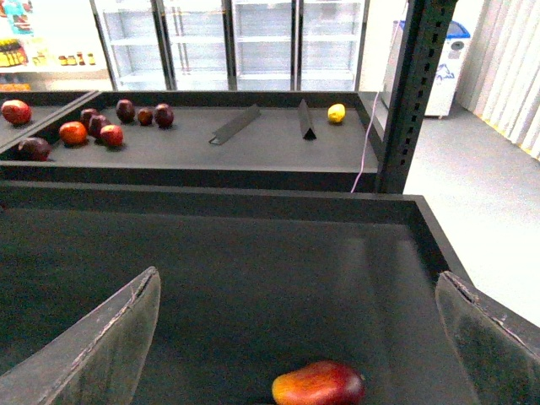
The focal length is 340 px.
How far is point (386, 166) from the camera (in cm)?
78.0
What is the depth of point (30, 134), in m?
1.09
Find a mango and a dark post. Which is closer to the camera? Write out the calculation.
Mango: pixel (320, 384), depth ~ 43.6 cm
Dark post: pixel (418, 94), depth ~ 65.1 cm
Comparison: 43.6 < 65.1
Closer to the camera: mango
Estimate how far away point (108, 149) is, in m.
1.14
